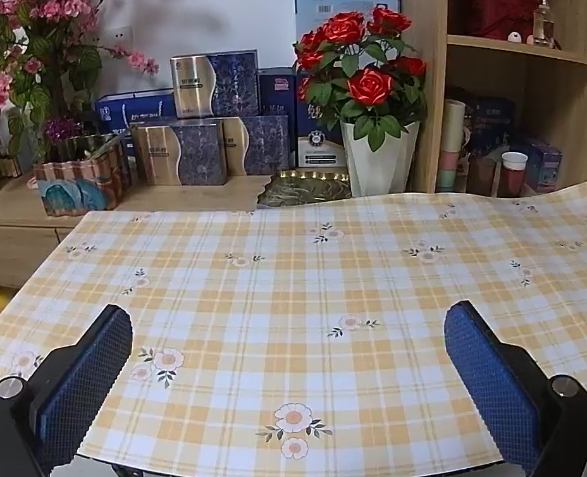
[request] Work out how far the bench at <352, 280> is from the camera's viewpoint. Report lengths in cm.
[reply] about 59.2 cm
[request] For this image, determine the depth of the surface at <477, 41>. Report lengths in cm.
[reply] about 61.9 cm
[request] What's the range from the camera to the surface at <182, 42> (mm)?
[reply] about 984 mm
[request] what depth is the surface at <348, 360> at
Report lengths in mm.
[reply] about 458 mm
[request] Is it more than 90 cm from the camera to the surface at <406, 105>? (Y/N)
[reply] N
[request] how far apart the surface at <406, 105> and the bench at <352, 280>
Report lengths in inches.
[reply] about 15.0 in
